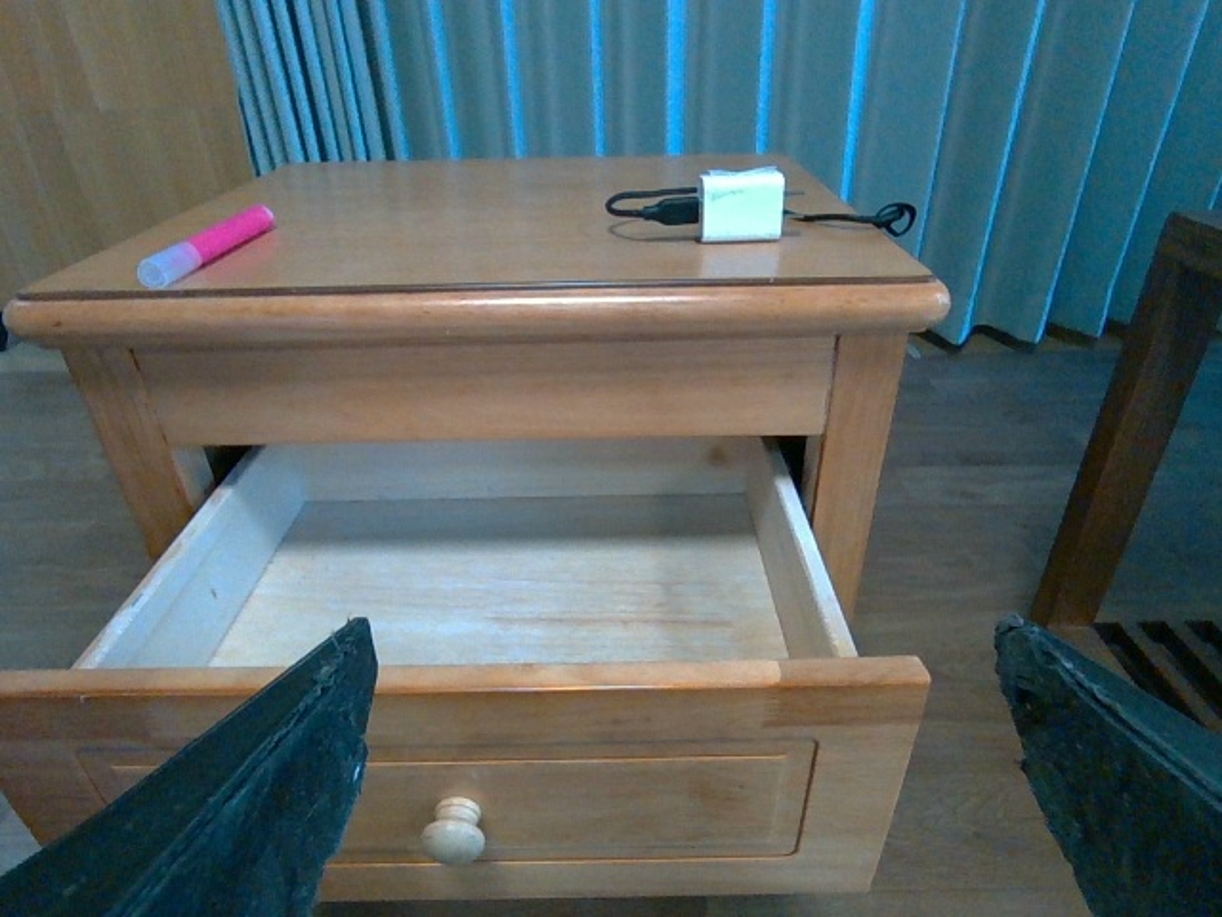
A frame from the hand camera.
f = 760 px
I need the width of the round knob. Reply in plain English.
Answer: Looks like 22 mm.
